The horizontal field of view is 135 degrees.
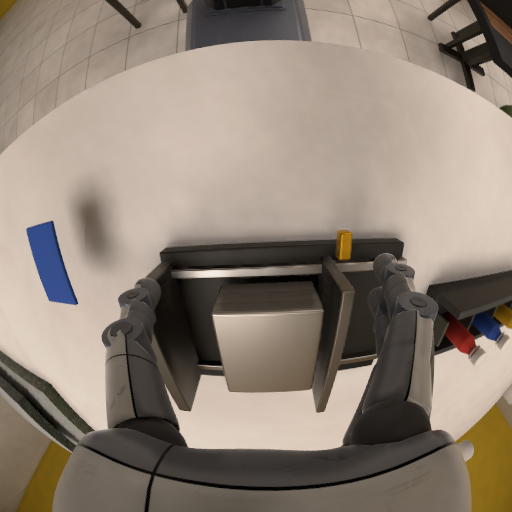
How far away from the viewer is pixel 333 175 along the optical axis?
0.186 metres

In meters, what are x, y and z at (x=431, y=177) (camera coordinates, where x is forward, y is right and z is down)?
(0.177, 0.196, -0.088)

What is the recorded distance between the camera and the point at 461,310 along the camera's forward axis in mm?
161

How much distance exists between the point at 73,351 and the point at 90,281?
0.744 ft

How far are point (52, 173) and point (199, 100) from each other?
0.734 feet

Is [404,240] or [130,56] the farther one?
[130,56]

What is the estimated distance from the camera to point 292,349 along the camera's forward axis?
17.4cm

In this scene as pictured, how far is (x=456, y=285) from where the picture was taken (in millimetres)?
208

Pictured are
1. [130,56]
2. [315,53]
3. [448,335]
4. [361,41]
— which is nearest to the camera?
[315,53]

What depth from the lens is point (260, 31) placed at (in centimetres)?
46.2

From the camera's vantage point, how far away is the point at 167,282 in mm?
187

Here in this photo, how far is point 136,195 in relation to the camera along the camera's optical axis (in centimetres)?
19.9

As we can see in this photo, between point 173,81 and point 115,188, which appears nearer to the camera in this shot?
point 173,81

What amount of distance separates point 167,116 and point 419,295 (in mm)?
236

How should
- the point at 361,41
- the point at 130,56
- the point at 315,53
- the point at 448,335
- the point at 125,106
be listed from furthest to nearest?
the point at 130,56, the point at 361,41, the point at 448,335, the point at 125,106, the point at 315,53

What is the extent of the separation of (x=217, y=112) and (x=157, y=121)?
0.062m

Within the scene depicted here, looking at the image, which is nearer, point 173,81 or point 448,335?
point 173,81

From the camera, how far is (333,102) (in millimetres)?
161

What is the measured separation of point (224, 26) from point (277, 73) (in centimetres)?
71.4

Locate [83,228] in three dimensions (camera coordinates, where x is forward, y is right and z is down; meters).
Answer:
(0.213, -0.217, -0.035)

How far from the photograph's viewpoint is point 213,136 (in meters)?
0.178

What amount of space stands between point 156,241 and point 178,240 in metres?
0.026

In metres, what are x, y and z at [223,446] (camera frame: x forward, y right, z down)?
(0.405, -0.084, 0.490)
